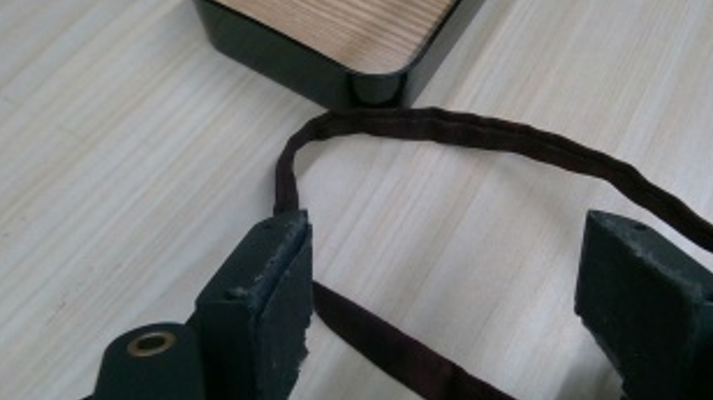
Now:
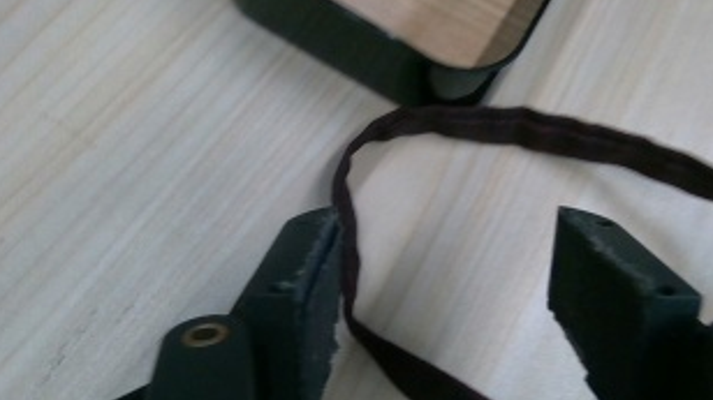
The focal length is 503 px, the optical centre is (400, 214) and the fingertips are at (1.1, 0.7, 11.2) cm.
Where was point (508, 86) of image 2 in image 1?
[426, 95]
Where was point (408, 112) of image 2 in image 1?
[337, 113]
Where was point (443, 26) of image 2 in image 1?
[371, 50]
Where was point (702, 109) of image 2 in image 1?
[592, 109]
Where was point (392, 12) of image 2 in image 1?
[330, 42]
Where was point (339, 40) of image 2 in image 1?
[289, 65]
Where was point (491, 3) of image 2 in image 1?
[411, 32]
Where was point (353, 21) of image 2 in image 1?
[296, 49]
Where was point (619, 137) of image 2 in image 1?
[508, 126]
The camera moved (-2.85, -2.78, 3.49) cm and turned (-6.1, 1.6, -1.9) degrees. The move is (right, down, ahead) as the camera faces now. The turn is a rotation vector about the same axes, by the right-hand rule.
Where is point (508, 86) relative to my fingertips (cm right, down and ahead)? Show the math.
Same point in image 1: (426, 95)
Lens distortion: small
With the camera's turn undone = (426, 95) rotated by (6.1, -1.6, 1.9) degrees = (417, 38)
Shift in x = 417 - 508 = -91 px
Pixels from centre = 417 - 400 = 17 px
Depth = (focal length × move right - pixels from centre × move ahead) / shift = (503 × (-2.85) - 17 × 3.49) / (-91) = (-1433.55 - 59.33) / (-91) = -1492.88 / (-91) = 16.4 cm
Right of the camera = (x - centre x) × depth / focal length = (508 - 400) × 16.4 / 503 = 3.5 cm
Down from the camera = (y - centre y) × depth / focal length = (86 - 214) × 16.4 / 503 = -4.2 cm
From the fingertips = (right, down, depth) - fingertips = (3.5, -4.2, 16.4) - (1.1, 0.7, 11.2) = (2.4, -4.9, 5.2) cm
Between the fingers? no
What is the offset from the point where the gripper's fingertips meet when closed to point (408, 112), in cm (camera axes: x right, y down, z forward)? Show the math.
Same point in image 1: (337, 113)
Lens distortion: small
With the camera's turn undone = (337, 113) rotated by (6.1, -1.6, 1.9) degrees = (325, 53)
Shift in x = 325 - 408 = -83 px
Pixels from centre = 325 - 400 = -75 px
Depth = (focal length × move right - pixels from centre × move ahead) / shift = (503 × (-2.85) - (-75) × 3.49) / (-83) = (-1433.55 - (-261.75)) / (-83) = -1171.8 / (-83) = 14.1 cm
Right of the camera = (x - centre x) × depth / focal length = (408 - 400) × 14.1 / 503 = 0.2 cm
Down from the camera = (y - centre y) × depth / focal length = (112 - 214) × 14.1 / 503 = -2.9 cm
From the fingertips = (right, down, depth) - fingertips = (0.2, -2.9, 14.1) - (1.1, 0.7, 11.2) = (-0.9, -3.6, 2.9) cm
Between the fingers? no
